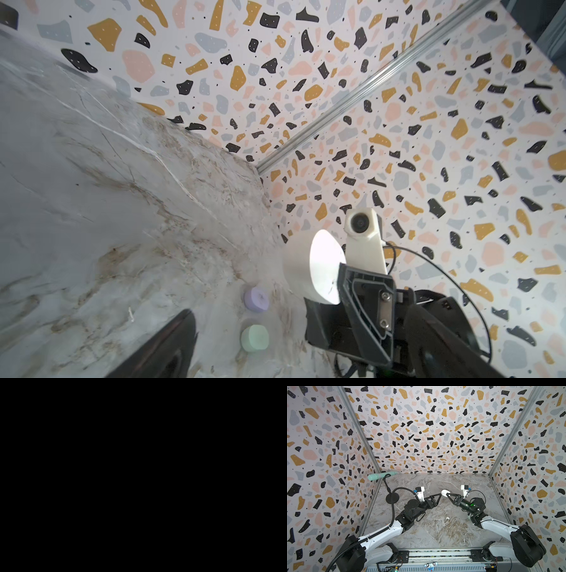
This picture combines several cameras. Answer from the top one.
| the green case located at (255, 338) forward distance from tips along the tool axis (inches) | 7.4 |
| the white case located at (306, 266) approach depth from the jaw tips (inches) | 1.4 |
| Own-frame vertical fingertip shift toward the green case located at (255, 338) | down |
| the lavender case located at (257, 298) axial distance ahead of gripper (inches) | 10.1 |
| the green case located at (255, 338) L/R of the jaws | left |
